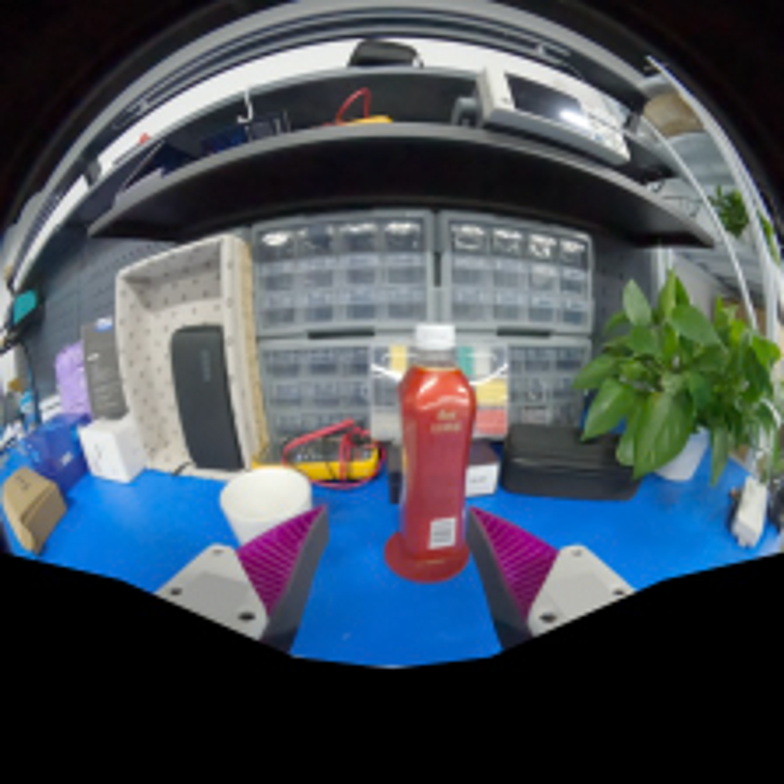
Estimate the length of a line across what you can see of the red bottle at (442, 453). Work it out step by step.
Actual size ≈ 4.9 cm
Edge pixels: (405, 451), (468, 455)
Apparent size = √((468 − 405)² + (455 − 451)²) = 63 px
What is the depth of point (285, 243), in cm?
39.9
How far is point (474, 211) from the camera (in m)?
0.526
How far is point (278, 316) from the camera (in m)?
0.432
